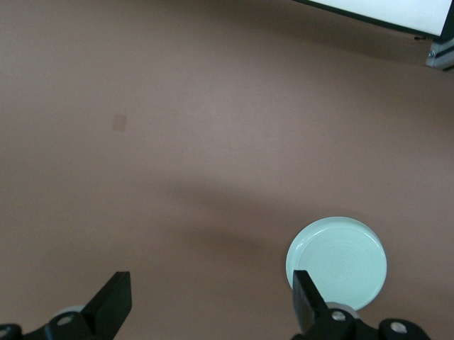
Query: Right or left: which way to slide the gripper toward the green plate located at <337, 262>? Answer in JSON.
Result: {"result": "right"}
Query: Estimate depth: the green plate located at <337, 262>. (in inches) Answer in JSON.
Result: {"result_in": 18.6}
